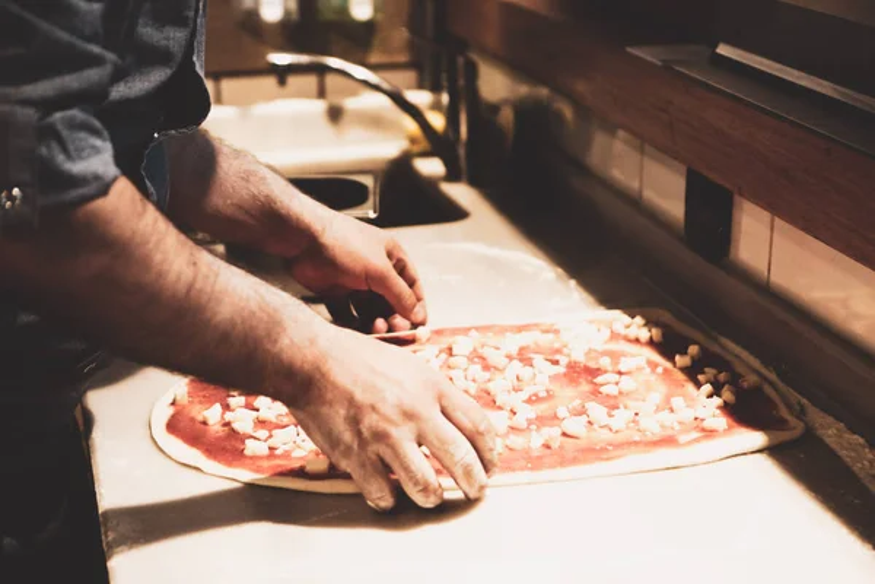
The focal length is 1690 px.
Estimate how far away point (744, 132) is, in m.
1.59
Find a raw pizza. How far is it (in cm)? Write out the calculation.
Position in the image: (528, 408)
Edge pixels: (152, 429), (773, 390)
Apparent span = √((773 − 152)² + (429 − 390)²) = 622 px
True span ≈ 57.4 cm
Distance = focal length × true span ÷ apparent span = 1690 × 57.4 ÷ 622 = 156.0 cm
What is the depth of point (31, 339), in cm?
146.4
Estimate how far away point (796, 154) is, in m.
1.51
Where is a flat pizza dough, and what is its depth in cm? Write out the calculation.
Position in the image: (531, 478)
Edge pixels: (159, 447), (794, 416)
Apparent span = √((794 − 159)² + (447 − 416)²) = 636 px
True span ≈ 55.6 cm
Distance = focal length × true span ÷ apparent span = 1690 × 55.6 ÷ 636 = 147.7 cm
